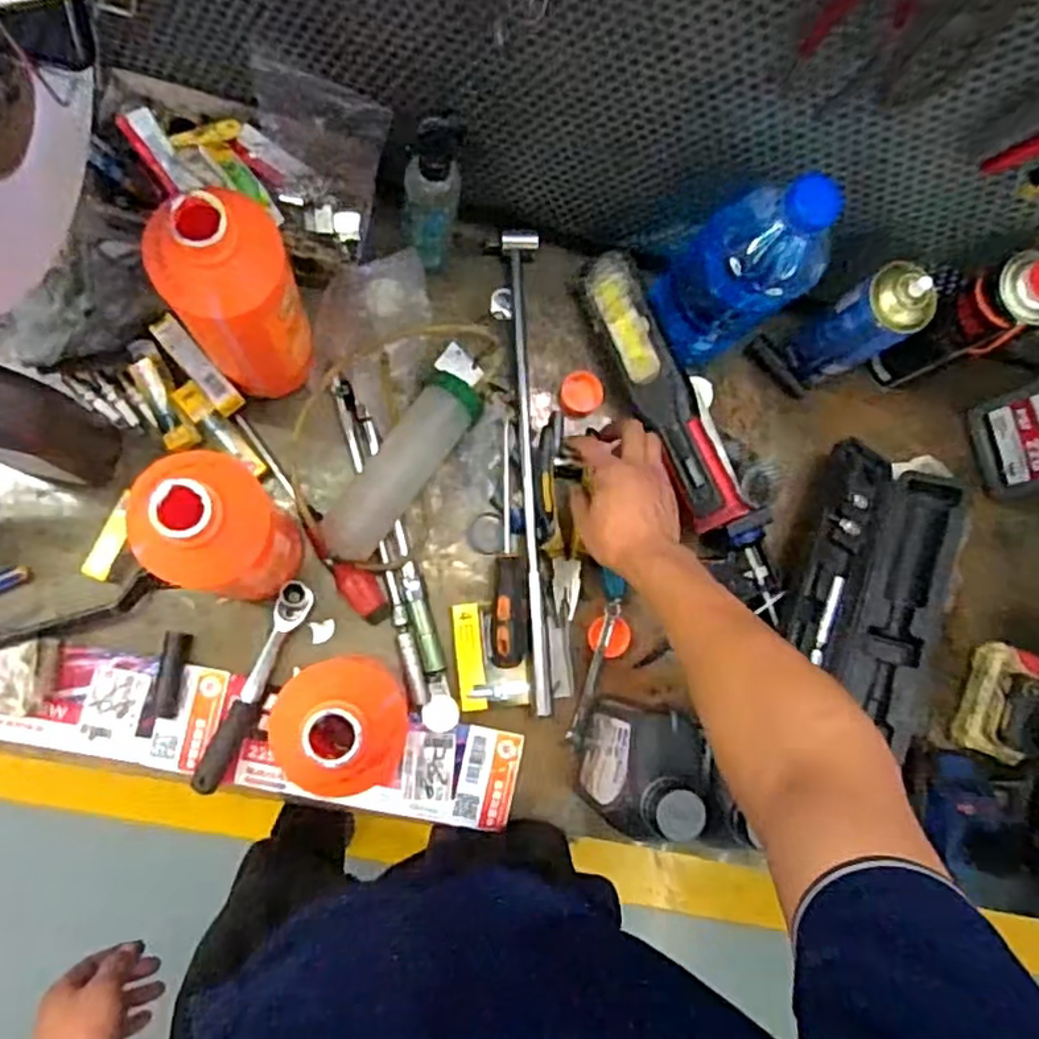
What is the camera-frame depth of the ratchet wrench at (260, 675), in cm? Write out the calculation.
Opposite edges: (304, 584), (201, 794)
Physical span across the line of sight: about 21.6 cm
Apparent span = sqrt((304 - 201)^2 + (794 - 584)^2) = 234 px
Focal length: about 770 px
Depth = focal length * physical span / apparent span = 770 * 21.6 / 234 = 71.1 cm
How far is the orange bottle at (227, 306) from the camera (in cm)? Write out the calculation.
Opposite edges: (183, 195), (285, 397)
Physical span across the line of sight: about 18.3 cm
Apparent span = sqrt((285 - 183)^2 + (397 - 195)^2) = 226 px
Depth = focal length * physical span / apparent span = 770 * 18.3 / 226 = 62.3 cm
